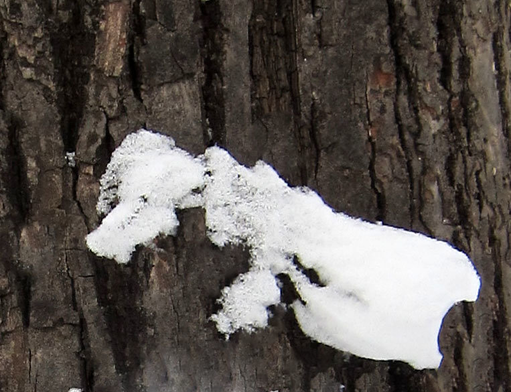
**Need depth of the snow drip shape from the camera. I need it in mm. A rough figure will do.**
481 mm

